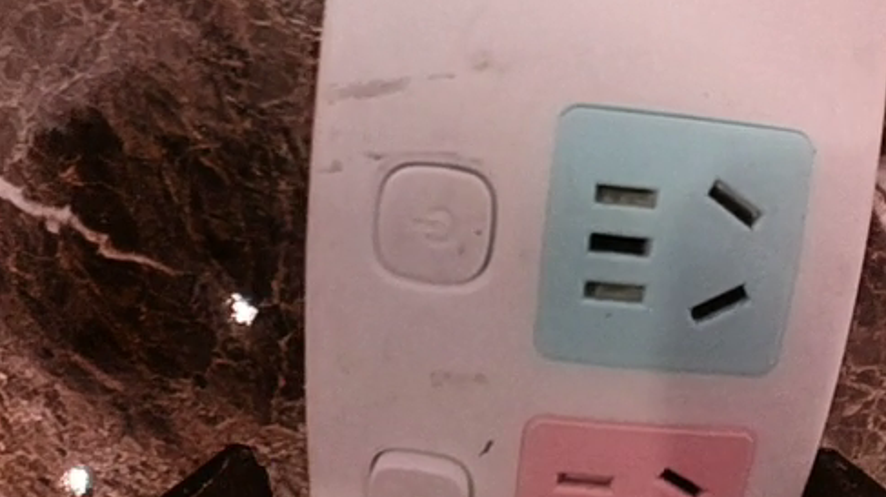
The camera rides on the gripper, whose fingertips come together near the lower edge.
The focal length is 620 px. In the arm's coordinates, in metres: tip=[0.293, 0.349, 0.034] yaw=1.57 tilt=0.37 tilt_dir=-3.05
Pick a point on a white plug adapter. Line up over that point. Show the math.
White plug adapter: pixel (603, 84)
Where the gripper would land: (532, 493)
Error right in the image ≈ 0.010 m
Error up in the image ≈ 0.064 m
Image right, in the arm's axes = (cos(yaw), sin(yaw)) = (cos(1.57), sin(1.57)) = (0.001, 1.000)
Image up, in the arm's axes = (-sin(yaw), cos(yaw)) = (-1.000, 0.001)
Move = error right × image right + error up × image up = 0.010 × (0.001, 1.000) + 0.064 × (-1.000, 0.001) = (-0.064, 0.010) m
Target = tip + move = (0.293, 0.349) + (-0.064, 0.010) = (0.229, 0.359) m
Length of the move = √((-0.064)² + 0.010²) = 0.065 m
Lined up already (within 0.02 m)? 0.065 ≥ 0.02, so no
